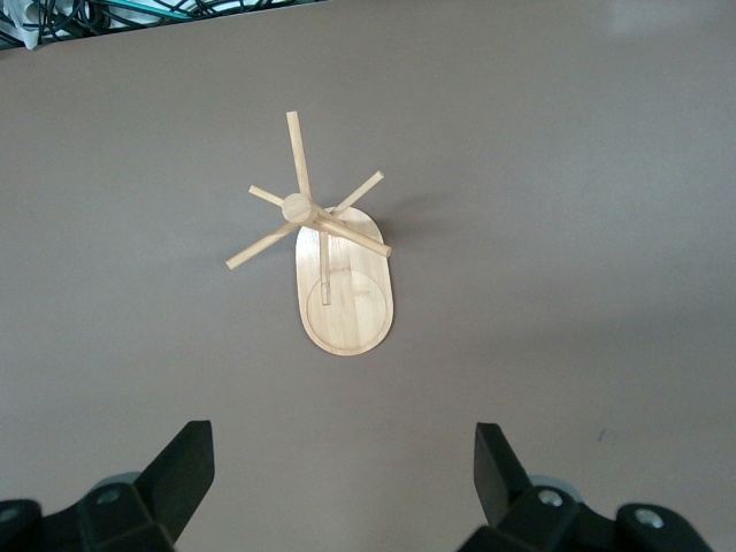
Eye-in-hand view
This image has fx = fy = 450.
> Tell me how far into the scene the spot at (590, 183) sits, measured from the camera.
(A) 444 mm
(B) 644 mm
(C) 306 mm
(B)
> Camera distance of the rack at (334, 269)?
(A) 414 mm
(B) 656 mm
(B)
> Could you work out the distance between the rack at (334, 269) and the spot at (344, 153)?
(A) 873 mm
(B) 508 mm
(C) 295 mm
(D) 172 mm
(D)
> Measure the straight-line distance from the spot at (437, 336) to the spot at (217, 177).
(A) 854 mm
(B) 1238 mm
(C) 406 mm
(D) 589 mm
(C)
> How far into the scene is the spot at (579, 330), counting from the camera?
(A) 104 mm
(B) 657 mm
(C) 356 mm
(D) 192 mm
(B)
> depth of the spot at (217, 177)
(A) 2541 mm
(B) 1301 mm
(C) 667 mm
(D) 341 mm
(C)
> Estimate depth: the spot at (437, 336).
(A) 2111 mm
(B) 1186 mm
(C) 667 mm
(D) 375 mm
(C)
